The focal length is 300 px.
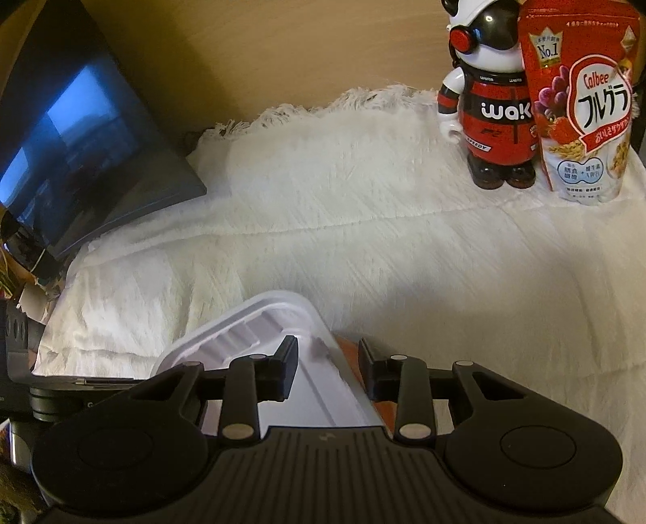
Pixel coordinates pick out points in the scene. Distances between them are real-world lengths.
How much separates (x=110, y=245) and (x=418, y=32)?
0.652 m

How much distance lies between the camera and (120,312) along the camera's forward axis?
43.6 centimetres

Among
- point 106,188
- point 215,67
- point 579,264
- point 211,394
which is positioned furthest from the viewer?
point 106,188

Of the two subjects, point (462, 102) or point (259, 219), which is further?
point (259, 219)

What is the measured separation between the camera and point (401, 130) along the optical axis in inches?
14.14

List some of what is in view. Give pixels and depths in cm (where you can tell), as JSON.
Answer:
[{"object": "white tufted cloth", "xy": [363, 226], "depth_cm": 36.5}, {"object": "red cereal bag", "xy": [585, 101]}, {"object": "dark laptop screen", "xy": [80, 152], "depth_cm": 34.2}]

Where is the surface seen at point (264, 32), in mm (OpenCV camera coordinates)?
(-80, -312, 295)

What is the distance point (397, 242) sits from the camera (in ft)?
1.110

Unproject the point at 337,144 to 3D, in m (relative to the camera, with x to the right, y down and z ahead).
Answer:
(0.015, -0.169, 0.375)

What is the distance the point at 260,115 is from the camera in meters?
0.413

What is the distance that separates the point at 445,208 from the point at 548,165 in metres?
0.139

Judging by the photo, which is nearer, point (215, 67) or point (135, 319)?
point (215, 67)

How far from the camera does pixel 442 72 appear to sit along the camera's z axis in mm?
307

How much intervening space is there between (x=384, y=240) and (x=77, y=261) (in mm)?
775

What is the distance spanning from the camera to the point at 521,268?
266mm

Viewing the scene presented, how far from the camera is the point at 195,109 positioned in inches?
16.10

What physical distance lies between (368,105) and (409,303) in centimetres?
26.7

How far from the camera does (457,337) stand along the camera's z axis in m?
0.263
